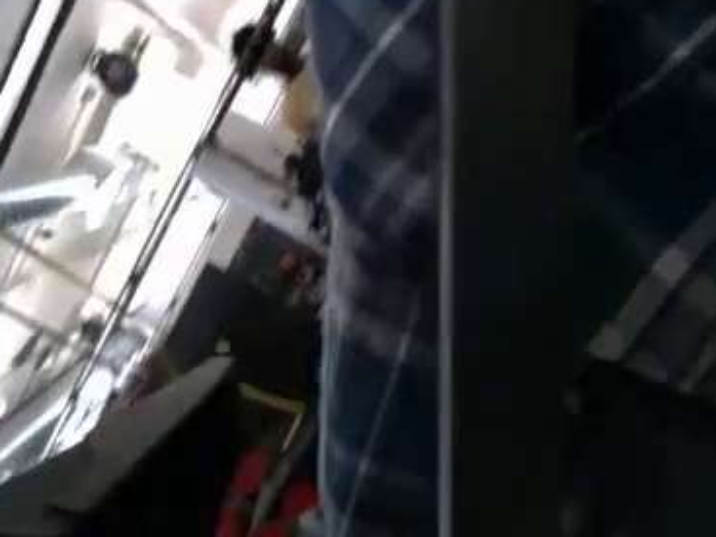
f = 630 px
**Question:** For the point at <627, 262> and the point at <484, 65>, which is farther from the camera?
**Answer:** point at <627, 262>

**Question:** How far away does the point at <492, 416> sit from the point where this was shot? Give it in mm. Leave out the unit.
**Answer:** 90

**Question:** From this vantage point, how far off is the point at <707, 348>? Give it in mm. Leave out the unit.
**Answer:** 106

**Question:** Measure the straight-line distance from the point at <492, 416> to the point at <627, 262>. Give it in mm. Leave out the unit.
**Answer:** 39

